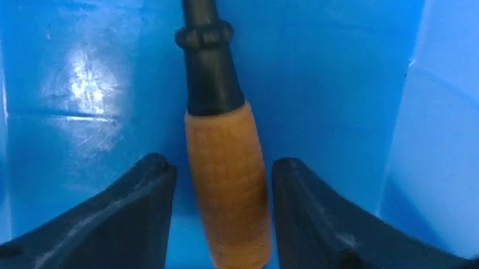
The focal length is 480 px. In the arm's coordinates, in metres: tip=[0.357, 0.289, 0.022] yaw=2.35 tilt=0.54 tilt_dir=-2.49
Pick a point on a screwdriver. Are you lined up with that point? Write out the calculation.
Screwdriver: at (222, 140)
Where the gripper would land: (220, 164)
Offset right in the picture ~ 0.000 m
Offset up in the picture ~ 0.016 m
Picture right, in the arm's axes = (cos(yaw), sin(yaw)) = (cos(2.35), sin(2.35)) = (-0.703, 0.711)
Picture up, in the arm's axes = (-sin(yaw), cos(yaw)) = (-0.711, -0.703)
Move = offset right * picture right + offset up * picture up = 0.000 * (-0.703, 0.711) + 0.016 * (-0.711, -0.703) = (-0.011, -0.011) m
New position = tip + move = (0.357, 0.289) + (-0.011, -0.011) = (0.346, 0.278) m
Distance to move = sqrt((-0.011)**2 + (-0.011)**2) = 0.016 m
Lined up (within 0.02 m)? 0.016 < 0.02, so yes
